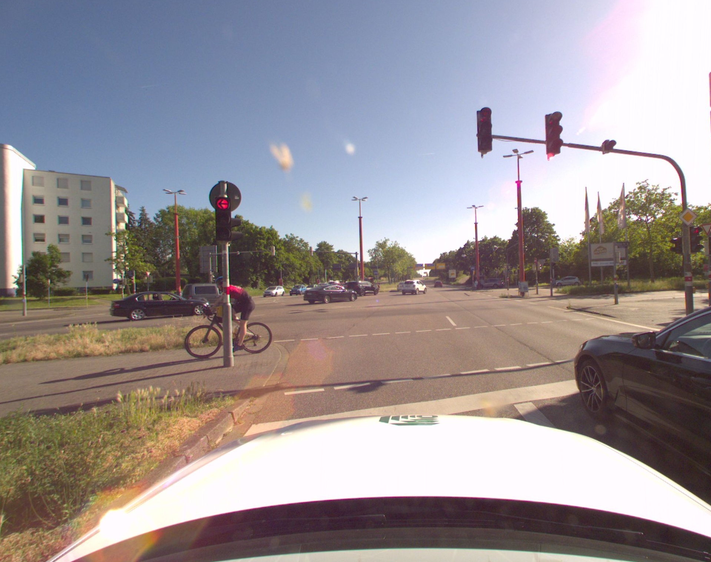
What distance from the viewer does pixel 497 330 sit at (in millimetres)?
10699

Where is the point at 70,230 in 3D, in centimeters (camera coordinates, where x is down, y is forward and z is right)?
(-754, 6107, -4240)

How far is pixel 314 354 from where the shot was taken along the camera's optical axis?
8.06 metres

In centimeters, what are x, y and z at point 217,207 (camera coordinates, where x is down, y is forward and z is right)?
(-134, 701, -245)

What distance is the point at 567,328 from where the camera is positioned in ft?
34.2

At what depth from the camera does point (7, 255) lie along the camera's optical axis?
55154 mm

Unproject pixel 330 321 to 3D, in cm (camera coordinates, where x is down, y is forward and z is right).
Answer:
(159, 1456, -87)

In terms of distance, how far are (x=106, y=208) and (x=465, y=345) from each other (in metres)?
69.5

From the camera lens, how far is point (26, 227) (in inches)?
2333

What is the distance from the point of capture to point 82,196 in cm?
6173

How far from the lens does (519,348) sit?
304 inches

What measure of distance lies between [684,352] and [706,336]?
0.38 metres

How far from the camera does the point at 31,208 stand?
195 ft

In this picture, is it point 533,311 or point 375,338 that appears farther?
point 533,311

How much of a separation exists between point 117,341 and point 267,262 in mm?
59457

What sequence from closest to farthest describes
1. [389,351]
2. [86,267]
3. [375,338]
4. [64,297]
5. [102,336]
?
1. [389,351]
2. [375,338]
3. [102,336]
4. [64,297]
5. [86,267]

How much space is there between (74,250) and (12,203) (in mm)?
8824

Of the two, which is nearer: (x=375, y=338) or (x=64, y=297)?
(x=375, y=338)

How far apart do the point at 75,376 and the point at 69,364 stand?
62.9 inches

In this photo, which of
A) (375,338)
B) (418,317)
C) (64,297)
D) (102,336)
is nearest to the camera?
(375,338)

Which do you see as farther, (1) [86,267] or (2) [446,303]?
(1) [86,267]

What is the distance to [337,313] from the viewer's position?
18.1 meters

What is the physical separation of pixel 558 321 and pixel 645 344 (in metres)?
10.5
